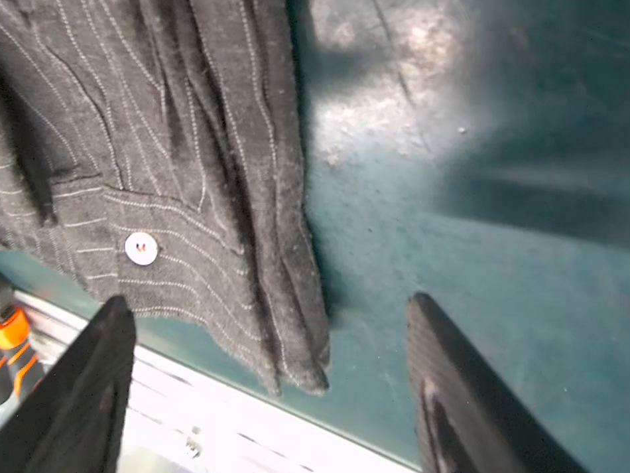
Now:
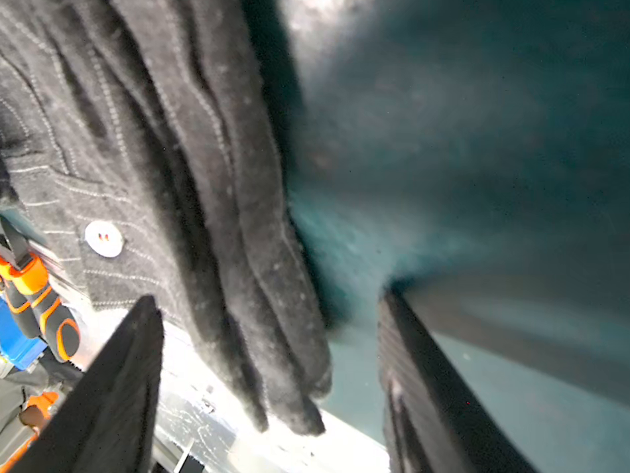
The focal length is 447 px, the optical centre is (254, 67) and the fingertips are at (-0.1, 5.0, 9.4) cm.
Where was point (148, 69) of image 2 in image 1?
[222, 95]
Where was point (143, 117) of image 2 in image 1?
[213, 129]
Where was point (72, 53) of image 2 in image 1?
[175, 83]
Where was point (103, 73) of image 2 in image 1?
[191, 98]
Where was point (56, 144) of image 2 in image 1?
[116, 164]
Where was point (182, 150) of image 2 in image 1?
[237, 154]
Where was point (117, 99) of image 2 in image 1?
[198, 116]
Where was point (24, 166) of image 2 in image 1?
[70, 190]
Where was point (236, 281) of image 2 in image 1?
[269, 254]
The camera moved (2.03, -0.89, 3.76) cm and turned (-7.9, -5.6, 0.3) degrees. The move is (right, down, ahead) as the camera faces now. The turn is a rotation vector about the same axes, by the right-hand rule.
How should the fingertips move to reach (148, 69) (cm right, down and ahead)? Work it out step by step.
In image 1: (222, 95)
Lens distortion: small
Without the rotation = (222, 95) rotated by (7.9, 5.6, -0.3) degrees = (266, 33)
Parallax in x = 266 − 148 = 118 px
Pixels from centre = 266 − 254 = 12 px
Depth = (focal length × move right − pixels from centre × move ahead) / parallax = (447 × 2.03 − 12 × 3.76) / 118 = (907.41 − 45.12) / 118 = 862.29 / 118 = 7.3 cm
Right of the camera = (x − centre x) × depth / focal length = (148 − 254) × 7.3 / 447 = -1.7 cm
Down from the camera = (y − centre y) × depth / focal length = (69 − 67) × 7.3 / 447 = 0.0 cm
From the fingertips = (right, down, depth) − fingertips = (-1.7, 0.0, 7.3) − (-0.1, 5.0, 9.4) = (-1.6, -5.0, -2.1) cm
Between the fingers? no
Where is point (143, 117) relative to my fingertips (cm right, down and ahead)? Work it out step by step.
In image 1: (213, 129)
Lens distortion: small
Without the rotation = (213, 129) rotated by (7.9, 5.6, -0.3) degrees = (257, 67)
Parallax in x = 257 − 143 = 114 px
Pixels from centre = 257 − 254 = 3 px
Depth = (focal length × move right − pixels from centre × move ahead) / parallax = (447 × 2.03 − 3 × 3.76) / 114 = (907.41 − 11.28) / 114 = 896.13 / 114 = 7.9 cm
Right of the camera = (x − centre x) × depth / focal length = (143 − 254) × 7.9 / 447 = -2.0 cm
Down from the camera = (y − centre y) × depth / focal length = (117 − 67) × 7.9 / 447 = 0.9 cm
From the fingertips = (right, down, depth) − fingertips = (-2.0, 0.9, 7.9) − (-0.1, 5.0, 9.4) = (-1.9, -4.1, -1.5) cm
Between the fingers? no
